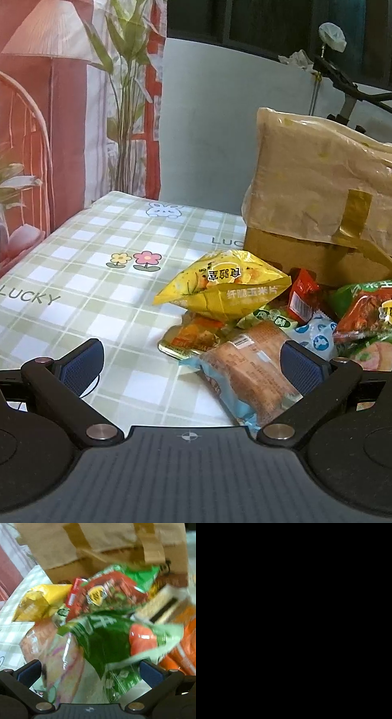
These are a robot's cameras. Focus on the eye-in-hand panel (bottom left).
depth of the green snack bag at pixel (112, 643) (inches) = 4.9
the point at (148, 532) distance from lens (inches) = 7.4
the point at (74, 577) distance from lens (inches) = 11.9
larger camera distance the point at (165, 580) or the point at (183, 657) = point at (165, 580)
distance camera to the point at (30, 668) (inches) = 4.1
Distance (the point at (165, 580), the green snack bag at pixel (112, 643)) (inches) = 7.2
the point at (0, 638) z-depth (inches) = 14.8
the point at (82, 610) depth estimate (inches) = 8.1
